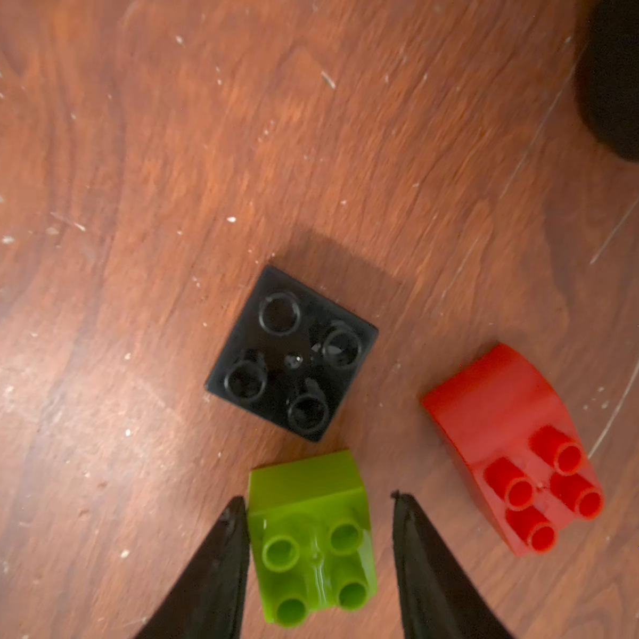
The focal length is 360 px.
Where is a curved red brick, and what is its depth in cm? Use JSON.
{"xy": [511, 443], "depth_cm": 10.2}
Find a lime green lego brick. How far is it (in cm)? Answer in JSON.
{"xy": [308, 531], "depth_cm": 9.0}
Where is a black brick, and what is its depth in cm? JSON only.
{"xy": [292, 353], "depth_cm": 8.6}
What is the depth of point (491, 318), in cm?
11.3
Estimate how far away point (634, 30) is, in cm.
8.6
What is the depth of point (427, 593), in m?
0.075
